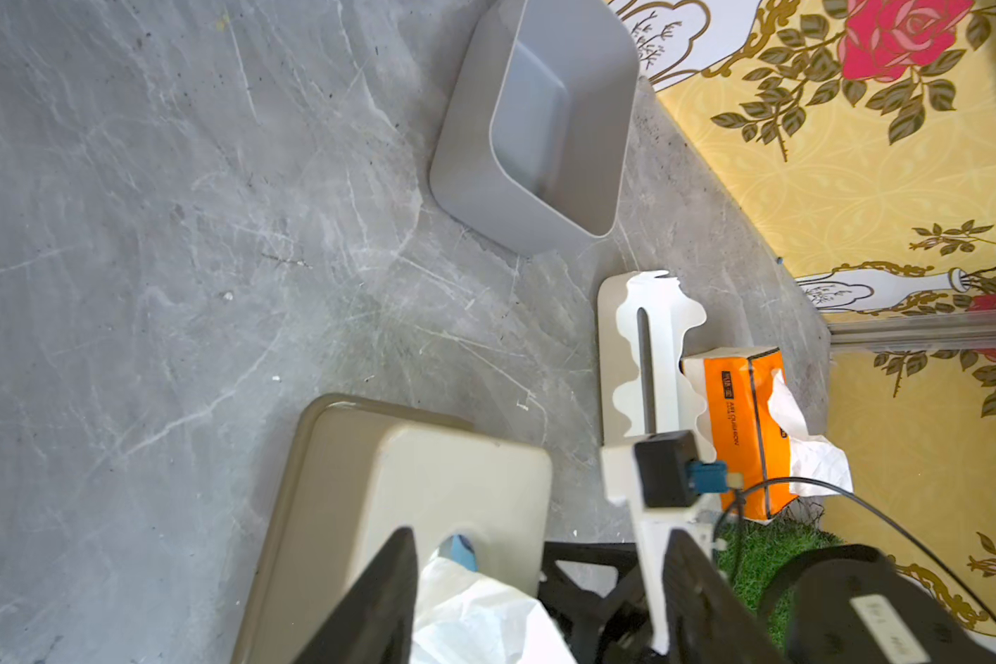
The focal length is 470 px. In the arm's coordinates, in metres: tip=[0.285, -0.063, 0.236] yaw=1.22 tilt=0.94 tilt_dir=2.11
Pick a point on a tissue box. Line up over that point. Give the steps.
Tissue box: pixel (729, 372)
Spot straight below the gripper: (265, 455)
Gap right in the image ≈ 0.413 m
Gap up in the image ≈ 0.051 m
Image right, in the arm's axes = (cos(yaw), sin(yaw)) = (cos(1.22), sin(1.22)) = (0.344, 0.939)
Image up, in the arm's axes = (-sin(yaw), cos(yaw)) = (-0.939, 0.344)
Move = gap right · image right + gap up · image up = 0.413 · (0.344, 0.939) + 0.051 · (-0.939, 0.344) = (0.094, 0.405) m
Goal = tip + move = (0.285, -0.063) + (0.094, 0.405) = (0.379, 0.342) m
Distance to move = √(0.094² + 0.405²) = 0.416 m
Lined up already (within 0.02 m)? 0.416 ≥ 0.02, so no
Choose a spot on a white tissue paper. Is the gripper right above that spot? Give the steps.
White tissue paper: pixel (504, 657)
Spot straight below the gripper: (265, 455)
Gap right in the image ≈ 0.077 m
Gap up in the image ≈ -0.077 m
Image right, in the arm's axes = (cos(yaw), sin(yaw)) = (cos(1.22), sin(1.22)) = (0.344, 0.939)
Image up, in the arm's axes = (-sin(yaw), cos(yaw)) = (-0.939, 0.344)
Move = gap right · image right + gap up · image up = 0.077 · (0.344, 0.939) + (-0.077) · (-0.939, 0.344) = (0.099, 0.046) m
Goal = tip + move = (0.285, -0.063) + (0.099, 0.046) = (0.384, -0.017) m
Distance to move = √(0.099² + 0.046²) = 0.109 m
Lined up (within 0.02 m)? 0.109 ≥ 0.02, so no
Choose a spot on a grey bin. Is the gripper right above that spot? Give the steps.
Grey bin: pixel (527, 167)
Spot straight below the gripper: (265, 455)
Gap right in the image ≈ 0.187 m
Gap up in the image ≈ 0.217 m
Image right, in the arm's axes = (cos(yaw), sin(yaw)) = (cos(1.22), sin(1.22)) = (0.344, 0.939)
Image up, in the arm's axes = (-sin(yaw), cos(yaw)) = (-0.939, 0.344)
Move = gap right · image right + gap up · image up = 0.187 · (0.344, 0.939) + 0.217 · (-0.939, 0.344) = (-0.139, 0.250) m
Goal = tip + move = (0.285, -0.063) + (-0.139, 0.250) = (0.146, 0.187) m
Distance to move = √((-0.139)² + 0.250²) = 0.286 m
Lined up (within 0.02 m)? 0.286 ≥ 0.02, so no
